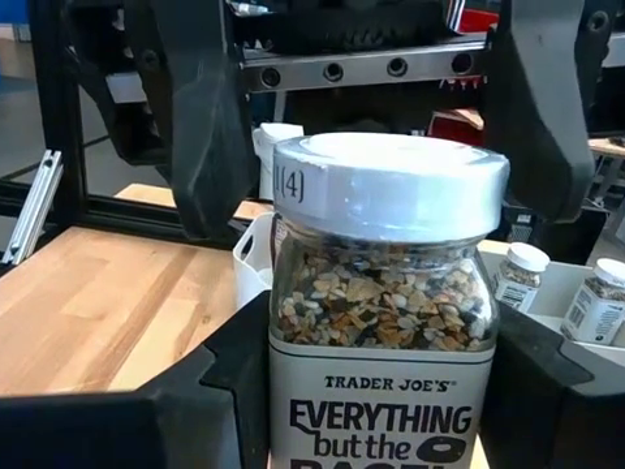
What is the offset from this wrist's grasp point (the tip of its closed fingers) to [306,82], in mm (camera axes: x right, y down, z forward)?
(-16, -68, 29)

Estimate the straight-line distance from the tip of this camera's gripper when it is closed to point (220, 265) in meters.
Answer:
0.477

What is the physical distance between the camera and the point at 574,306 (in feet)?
1.594

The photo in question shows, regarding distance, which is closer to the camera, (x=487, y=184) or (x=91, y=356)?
(x=487, y=184)

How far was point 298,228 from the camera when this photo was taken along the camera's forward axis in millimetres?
76

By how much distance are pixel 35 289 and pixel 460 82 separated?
49.2 cm

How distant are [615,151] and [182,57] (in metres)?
3.543

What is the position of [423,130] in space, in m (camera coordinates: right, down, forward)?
(0.042, -0.039, 0.155)

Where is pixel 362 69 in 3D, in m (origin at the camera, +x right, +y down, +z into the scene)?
(0.016, -0.053, 0.134)

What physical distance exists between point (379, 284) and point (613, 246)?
3.783 metres

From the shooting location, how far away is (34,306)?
441 millimetres

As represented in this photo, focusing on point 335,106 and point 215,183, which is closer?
point 215,183

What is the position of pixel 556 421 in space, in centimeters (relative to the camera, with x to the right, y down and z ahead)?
(3.9, 3.0, 6.5)

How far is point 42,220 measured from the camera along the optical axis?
53.6cm

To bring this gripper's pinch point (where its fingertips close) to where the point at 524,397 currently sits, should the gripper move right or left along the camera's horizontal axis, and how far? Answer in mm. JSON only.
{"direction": "right", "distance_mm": 24}

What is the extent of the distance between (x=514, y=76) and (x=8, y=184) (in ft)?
2.410

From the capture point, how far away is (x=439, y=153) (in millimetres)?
75

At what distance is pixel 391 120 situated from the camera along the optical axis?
0.152 metres

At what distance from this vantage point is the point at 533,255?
1.515 ft

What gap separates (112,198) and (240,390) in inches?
25.71

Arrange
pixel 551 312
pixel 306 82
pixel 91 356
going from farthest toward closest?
pixel 551 312, pixel 91 356, pixel 306 82

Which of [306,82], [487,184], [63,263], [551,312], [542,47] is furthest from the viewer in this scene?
[551,312]

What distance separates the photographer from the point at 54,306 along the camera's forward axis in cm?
44.5

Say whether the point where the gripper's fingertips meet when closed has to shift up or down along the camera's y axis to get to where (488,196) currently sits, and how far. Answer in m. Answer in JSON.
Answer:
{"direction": "up", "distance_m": 0.025}

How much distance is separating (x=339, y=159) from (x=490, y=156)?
3.0 cm

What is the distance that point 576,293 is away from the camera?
1.617 feet

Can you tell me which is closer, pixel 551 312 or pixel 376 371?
pixel 376 371
